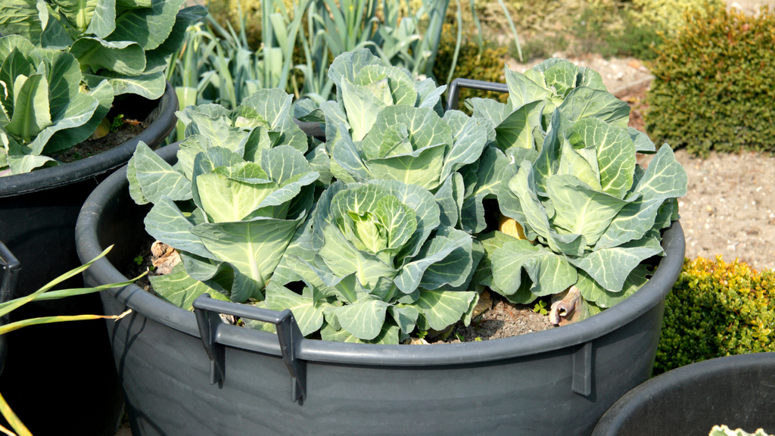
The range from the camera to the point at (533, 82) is 1.7 metres.
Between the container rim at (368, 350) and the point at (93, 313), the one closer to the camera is the container rim at (368, 350).
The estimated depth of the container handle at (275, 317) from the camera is 1.3 metres.
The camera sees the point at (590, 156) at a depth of 1.5 metres.
